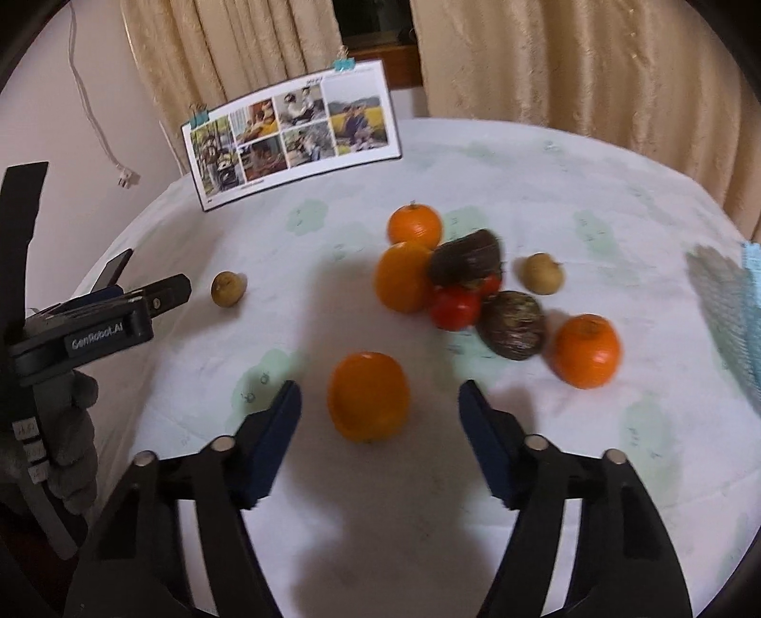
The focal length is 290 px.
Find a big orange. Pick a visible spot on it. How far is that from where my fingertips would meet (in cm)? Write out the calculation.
Where the fingertips would meet: pixel (379, 391), depth ~ 12.9 cm
Big orange: pixel (416, 222), depth ~ 19.6 cm
Forward = object depth - fingertip depth = 19.6 - 12.9 = 6.7 cm
Right of the fingertips ~ 2.6 cm
Down from the fingertips ~ -9.8 cm
Total distance = sqrt(forward**2 + right**2 + down**2) = sqrt(6.7**2 + 2.6**2 + (-9.8)**2) = 12.2 cm
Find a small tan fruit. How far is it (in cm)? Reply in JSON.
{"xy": [228, 286], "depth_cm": 20.4}
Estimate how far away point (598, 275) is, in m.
0.172
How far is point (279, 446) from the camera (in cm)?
8.7
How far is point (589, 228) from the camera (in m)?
0.206
